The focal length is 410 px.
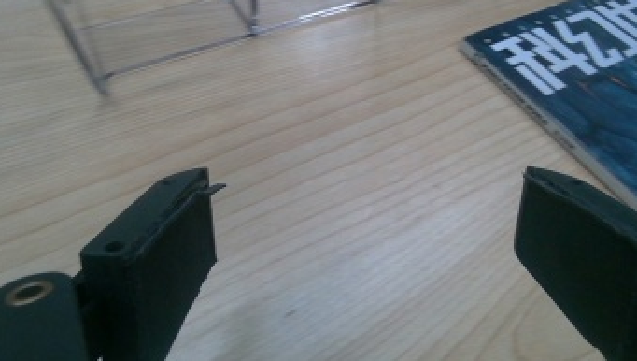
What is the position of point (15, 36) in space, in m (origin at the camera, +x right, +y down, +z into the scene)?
(-0.151, -0.072, 0.198)

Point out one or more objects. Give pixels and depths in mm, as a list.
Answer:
- magazine [636, 85]: 201 mm

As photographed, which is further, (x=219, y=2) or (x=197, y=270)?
(x=219, y=2)

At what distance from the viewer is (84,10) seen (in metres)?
0.213

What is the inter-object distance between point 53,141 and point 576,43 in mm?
262

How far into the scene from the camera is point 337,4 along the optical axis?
23.3 centimetres

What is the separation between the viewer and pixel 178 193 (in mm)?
76

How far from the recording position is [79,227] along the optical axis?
0.481 feet

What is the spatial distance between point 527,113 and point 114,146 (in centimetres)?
19.0

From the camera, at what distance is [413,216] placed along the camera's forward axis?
16.1cm

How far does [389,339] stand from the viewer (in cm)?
13.5

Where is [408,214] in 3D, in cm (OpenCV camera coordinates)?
(3.6, 1.3, 16.1)

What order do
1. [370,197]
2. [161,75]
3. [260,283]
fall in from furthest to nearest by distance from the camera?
[161,75] > [370,197] > [260,283]

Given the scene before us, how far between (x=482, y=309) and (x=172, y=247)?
115 millimetres

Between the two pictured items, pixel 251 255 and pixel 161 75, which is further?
pixel 161 75

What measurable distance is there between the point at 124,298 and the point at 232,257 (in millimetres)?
86

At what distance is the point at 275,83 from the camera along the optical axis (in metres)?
0.194

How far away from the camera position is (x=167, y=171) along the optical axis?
16.3 centimetres
